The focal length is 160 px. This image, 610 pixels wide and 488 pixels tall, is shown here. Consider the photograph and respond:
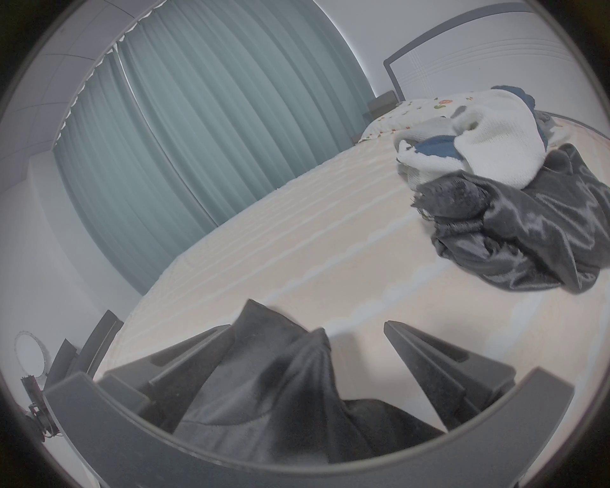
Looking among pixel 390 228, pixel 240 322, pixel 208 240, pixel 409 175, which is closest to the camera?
pixel 240 322

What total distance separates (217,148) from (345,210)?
123.2cm

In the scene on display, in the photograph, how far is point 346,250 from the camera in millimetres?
193

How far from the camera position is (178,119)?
2.813 ft

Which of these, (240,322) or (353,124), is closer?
(240,322)

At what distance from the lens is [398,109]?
26.78 inches

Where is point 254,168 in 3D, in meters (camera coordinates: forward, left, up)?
(1.157, 0.378, 0.569)

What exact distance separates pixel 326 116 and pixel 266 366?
147.3cm

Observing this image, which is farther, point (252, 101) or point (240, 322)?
point (252, 101)

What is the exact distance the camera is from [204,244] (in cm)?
77.9

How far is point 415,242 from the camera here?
146 mm

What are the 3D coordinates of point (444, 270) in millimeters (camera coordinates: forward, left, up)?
(107, -113, -21)

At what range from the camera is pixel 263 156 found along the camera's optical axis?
44.30 inches

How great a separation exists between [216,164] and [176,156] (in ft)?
1.15

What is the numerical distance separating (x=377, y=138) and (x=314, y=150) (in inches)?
23.25

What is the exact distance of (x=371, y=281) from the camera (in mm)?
140

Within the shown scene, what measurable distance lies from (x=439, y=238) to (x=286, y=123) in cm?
130.4

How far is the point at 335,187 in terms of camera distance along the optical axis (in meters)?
0.41

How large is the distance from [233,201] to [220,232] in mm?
580

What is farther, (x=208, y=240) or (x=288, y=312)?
(x=208, y=240)

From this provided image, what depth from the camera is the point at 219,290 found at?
0.28m

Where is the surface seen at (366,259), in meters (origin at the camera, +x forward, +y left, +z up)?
(0.165, -0.064, -0.017)

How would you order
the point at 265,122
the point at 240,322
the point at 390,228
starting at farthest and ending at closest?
the point at 265,122 > the point at 390,228 > the point at 240,322
